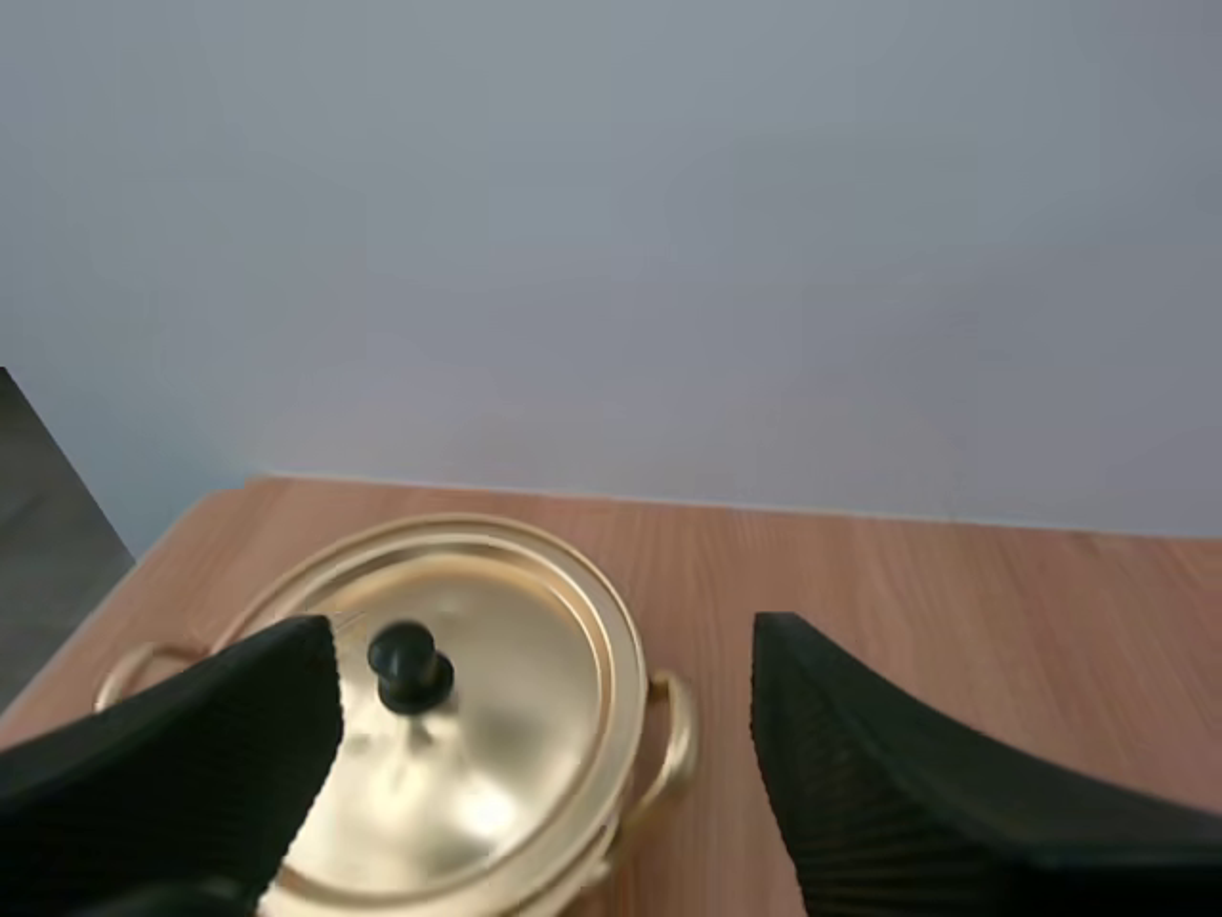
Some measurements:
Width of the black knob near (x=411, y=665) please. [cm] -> It's about 2.2 cm across.
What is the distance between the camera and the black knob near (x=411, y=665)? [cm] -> 24.6 cm or so.
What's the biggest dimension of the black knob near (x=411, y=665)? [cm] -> Somewhere around 3.3 cm.
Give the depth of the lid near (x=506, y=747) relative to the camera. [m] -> I'd say 0.251 m.
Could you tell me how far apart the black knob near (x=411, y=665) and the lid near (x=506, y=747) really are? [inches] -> Best guess: 1.7 in.
